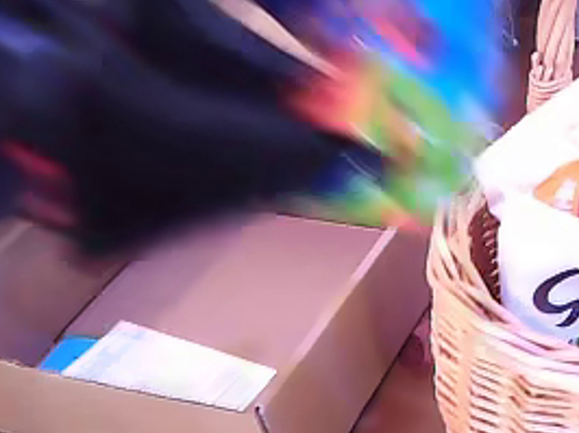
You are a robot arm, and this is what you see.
1. Say which is more distant from the camera: point column 186, row 144 or the pale flat packet @ column 157, row 364.
[A] the pale flat packet @ column 157, row 364
[B] point column 186, row 144
A
2. Need depth of the white bag @ column 549, row 286 from the camera.
[A] 21 centimetres
[B] 35 centimetres
[C] 13 centimetres
B
3. How far does the pale flat packet @ column 157, row 364 sit from the white bag @ column 549, row 286?
[A] 64 centimetres
[B] 25 centimetres
[C] 40 centimetres
[D] 101 centimetres
B
4. Next: point column 403, row 421 or point column 109, row 190, which is closer to the camera?
[A] point column 403, row 421
[B] point column 109, row 190
B
5. I need to know which of point column 432, row 425 and point column 249, row 249 is farther from the camera.
[A] point column 249, row 249
[B] point column 432, row 425
A
6. Need the closer of point column 81, row 125 and point column 506, row 196 to the camera.
[A] point column 506, row 196
[B] point column 81, row 125
B
7. So how far is point column 186, row 144 from point column 432, row 425?
[A] 25 centimetres
[B] 44 centimetres
A
